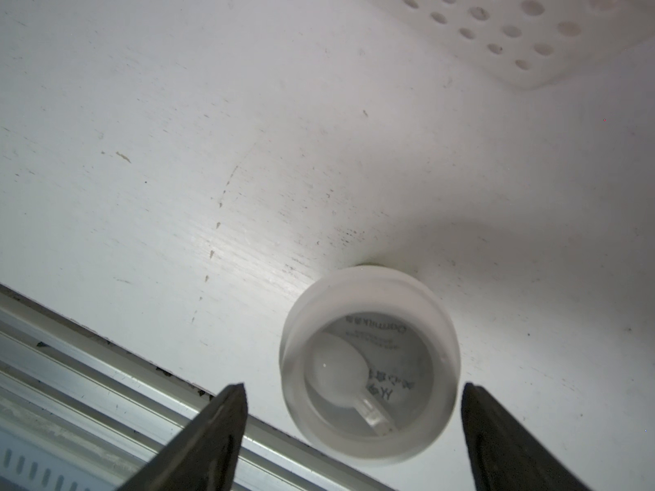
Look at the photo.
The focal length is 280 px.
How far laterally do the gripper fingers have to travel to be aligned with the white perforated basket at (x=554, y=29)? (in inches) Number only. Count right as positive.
2.8
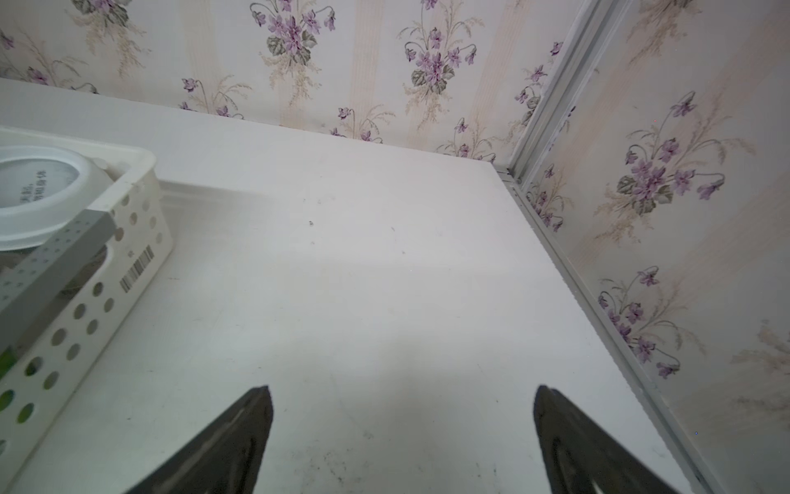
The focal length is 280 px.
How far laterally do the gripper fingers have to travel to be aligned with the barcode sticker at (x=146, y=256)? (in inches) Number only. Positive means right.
-7.2
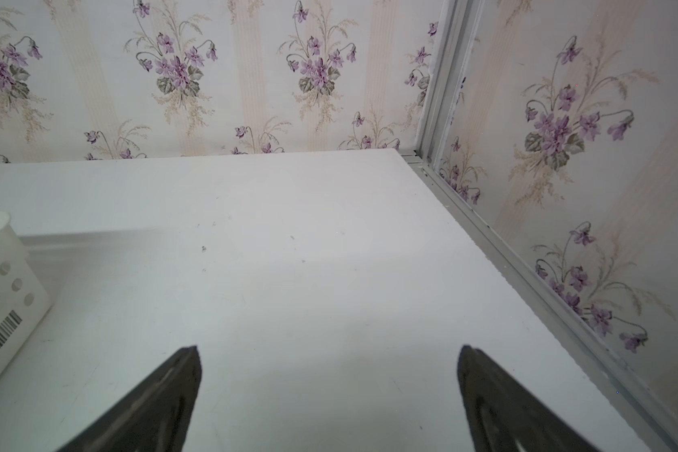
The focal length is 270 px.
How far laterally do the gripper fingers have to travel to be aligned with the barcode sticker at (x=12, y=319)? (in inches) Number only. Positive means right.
-8.3
